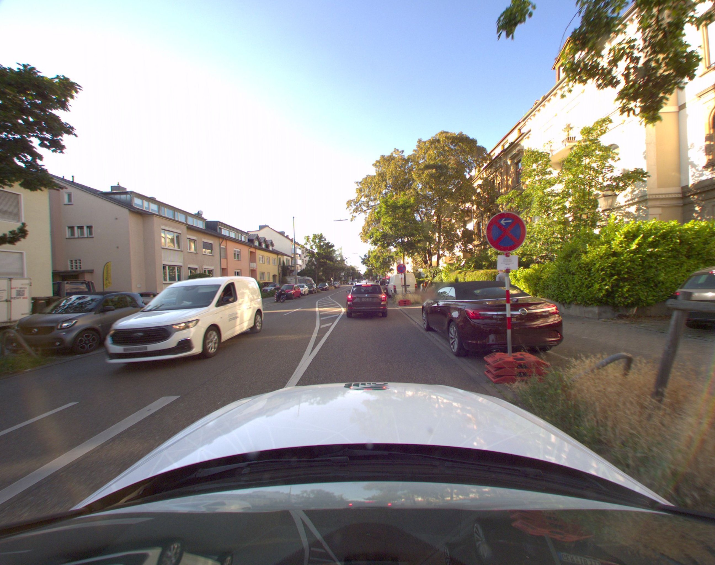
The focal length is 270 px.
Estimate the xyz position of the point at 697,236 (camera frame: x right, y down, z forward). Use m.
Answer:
(9.30, -1.21, 7.43)

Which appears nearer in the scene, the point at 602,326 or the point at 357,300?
the point at 602,326

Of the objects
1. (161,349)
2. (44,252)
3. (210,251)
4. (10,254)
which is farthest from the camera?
(210,251)

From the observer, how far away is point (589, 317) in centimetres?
827

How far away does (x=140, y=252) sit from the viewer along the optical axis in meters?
22.3

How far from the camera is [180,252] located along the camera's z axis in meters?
25.9

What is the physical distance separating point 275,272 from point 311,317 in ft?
154

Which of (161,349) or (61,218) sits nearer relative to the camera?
(161,349)

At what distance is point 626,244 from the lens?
7603 millimetres

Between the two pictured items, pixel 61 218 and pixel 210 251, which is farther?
pixel 210 251

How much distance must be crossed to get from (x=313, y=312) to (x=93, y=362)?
830cm

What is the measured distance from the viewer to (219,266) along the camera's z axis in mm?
34446

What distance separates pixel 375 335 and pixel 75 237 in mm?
27680

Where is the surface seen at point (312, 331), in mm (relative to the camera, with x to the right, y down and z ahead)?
(-1511, 1526, 8133)

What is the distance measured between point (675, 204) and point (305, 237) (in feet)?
122

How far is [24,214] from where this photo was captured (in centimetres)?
1479

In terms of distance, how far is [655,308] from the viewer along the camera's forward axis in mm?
7980

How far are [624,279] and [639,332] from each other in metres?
2.17

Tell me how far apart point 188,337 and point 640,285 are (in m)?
11.7

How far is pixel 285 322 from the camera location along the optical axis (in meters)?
10.4

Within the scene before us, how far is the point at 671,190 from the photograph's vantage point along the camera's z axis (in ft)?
39.4

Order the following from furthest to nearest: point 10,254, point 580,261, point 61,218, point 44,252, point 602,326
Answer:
point 61,218
point 44,252
point 10,254
point 580,261
point 602,326

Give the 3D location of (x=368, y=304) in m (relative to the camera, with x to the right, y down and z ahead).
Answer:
(0.24, 0.89, 10.38)
